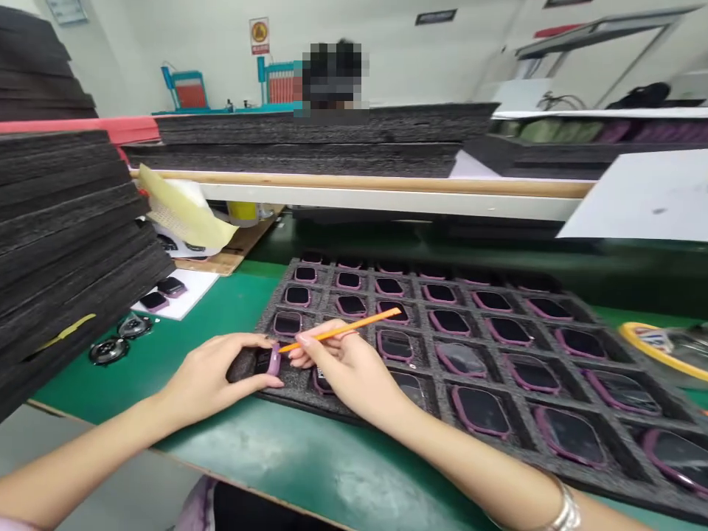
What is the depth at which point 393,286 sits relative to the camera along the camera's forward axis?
44.1 cm

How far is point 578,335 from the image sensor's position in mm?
416

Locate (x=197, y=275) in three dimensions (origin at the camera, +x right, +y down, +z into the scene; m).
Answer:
(-0.297, 0.025, 0.391)

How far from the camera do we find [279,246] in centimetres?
68.9

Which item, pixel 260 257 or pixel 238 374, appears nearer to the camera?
pixel 238 374

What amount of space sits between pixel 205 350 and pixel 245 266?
0.954 ft

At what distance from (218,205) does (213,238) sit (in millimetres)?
228

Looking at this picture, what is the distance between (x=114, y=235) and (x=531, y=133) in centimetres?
52.1

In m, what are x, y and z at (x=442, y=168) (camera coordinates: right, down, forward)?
(0.084, -0.136, 0.301)

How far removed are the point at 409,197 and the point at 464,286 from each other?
239 millimetres

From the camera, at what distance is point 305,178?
29.4 centimetres

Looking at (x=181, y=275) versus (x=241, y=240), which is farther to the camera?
(x=241, y=240)

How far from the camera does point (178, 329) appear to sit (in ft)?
0.98

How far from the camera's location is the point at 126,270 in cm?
27.1

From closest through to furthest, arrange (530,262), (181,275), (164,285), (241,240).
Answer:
(164,285) < (181,275) < (241,240) < (530,262)

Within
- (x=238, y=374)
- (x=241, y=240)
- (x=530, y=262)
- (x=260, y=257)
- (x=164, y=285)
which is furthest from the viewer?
(x=530, y=262)

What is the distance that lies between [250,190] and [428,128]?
0.21 meters

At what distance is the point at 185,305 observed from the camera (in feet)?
1.07

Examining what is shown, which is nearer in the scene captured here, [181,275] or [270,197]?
[270,197]

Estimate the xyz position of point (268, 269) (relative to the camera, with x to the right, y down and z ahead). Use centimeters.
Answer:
(-17.3, 1.1, 46.9)

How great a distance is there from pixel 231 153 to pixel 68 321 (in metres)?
0.36

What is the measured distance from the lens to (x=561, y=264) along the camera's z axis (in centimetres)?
76.6

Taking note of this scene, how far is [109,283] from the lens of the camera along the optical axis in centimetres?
24.5
